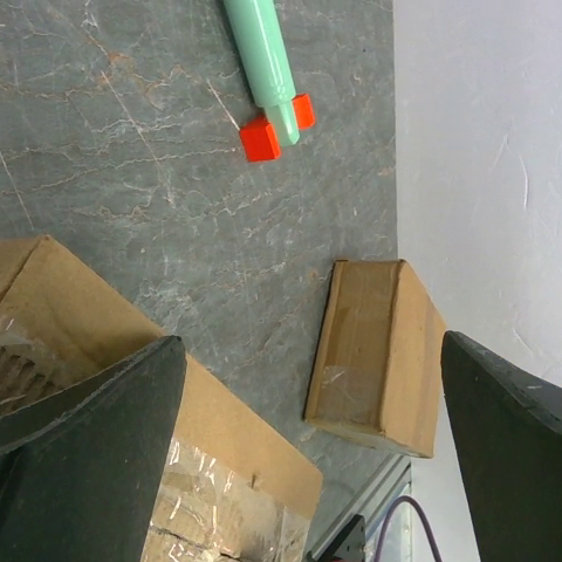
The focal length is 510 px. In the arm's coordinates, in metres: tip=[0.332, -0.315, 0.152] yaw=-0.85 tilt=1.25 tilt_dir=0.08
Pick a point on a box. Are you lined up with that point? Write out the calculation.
Box: pixel (372, 404)
Spot straight below the gripper: (5, 323)
Gap right in the image ≈ 0.282 m
Gap up in the image ≈ -0.093 m
Image right, in the arm's axes = (cos(yaw), sin(yaw)) = (cos(-0.85), sin(-0.85)) = (0.660, -0.751)
Image up, in the arm's axes = (-sin(yaw), cos(yaw)) = (0.751, 0.660)
Move = gap right × image right + gap up × image up = 0.282 × (0.660, -0.751) + (-0.093) × (0.751, 0.660) = (0.116, -0.273) m
Goal = tip + move = (0.332, -0.315) + (0.116, -0.273) = (0.448, -0.588) m
Length of the move = √(0.116² + (-0.273)²) = 0.297 m
Lined up (within 0.02 m)? 0.297 ≥ 0.02, so no
